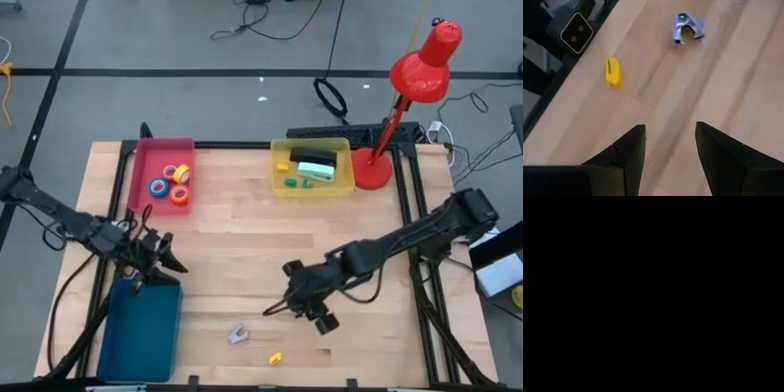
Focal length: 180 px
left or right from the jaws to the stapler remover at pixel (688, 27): right
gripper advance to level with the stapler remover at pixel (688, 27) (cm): 18
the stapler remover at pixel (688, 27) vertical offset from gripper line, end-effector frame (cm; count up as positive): +6
